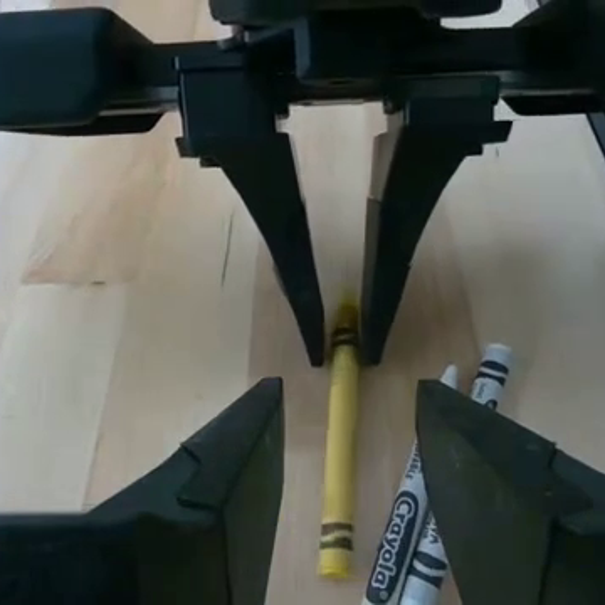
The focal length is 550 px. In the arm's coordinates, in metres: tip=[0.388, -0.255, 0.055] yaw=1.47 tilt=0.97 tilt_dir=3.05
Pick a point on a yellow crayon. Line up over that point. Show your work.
Yellow crayon: at (336, 528)
Spot straight below the gripper: (340, 480)
Gap right in the image ≈ -0.001 m
Gap up in the image ≈ -0.013 m
Image right, in the arm's axes = (cos(yaw), sin(yaw)) = (cos(1.47), sin(1.47)) = (0.101, 0.995)
Image up, in the arm's axes = (-sin(yaw), cos(yaw)) = (-0.995, 0.101)
Move = gap right × image right + gap up × image up = -0.001 × (0.101, 0.995) + (-0.013) × (-0.995, 0.101) = (0.013, -0.002) m
Target = tip + move = (0.388, -0.255) + (0.013, -0.002) = (0.401, -0.257) m
Distance to move = √(0.013² + (-0.002)²) = 0.013 m
Lined up already (within 0.02 m)? 0.013 < 0.02, so yes
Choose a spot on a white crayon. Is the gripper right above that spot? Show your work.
White crayon: at (410, 498)
Spot straight below the gripper: (340, 480)
Gap right in the image ≈ 0.019 m
Gap up in the image ≈ -0.006 m
Image right, in the arm's axes = (cos(yaw), sin(yaw)) = (cos(1.47), sin(1.47)) = (0.101, 0.995)
Image up, in the arm's axes = (-sin(yaw), cos(yaw)) = (-0.995, 0.101)
Move = gap right × image right + gap up × image up = 0.019 × (0.101, 0.995) + (-0.006) × (-0.995, 0.101) = (0.008, 0.018) m
Target = tip + move = (0.388, -0.255) + (0.008, 0.018) = (0.396, -0.237) m
Distance to move = √(0.008² + 0.018²) = 0.01970 m
Lined up (within 0.02 m)? 0.01970 < 0.02, so yes
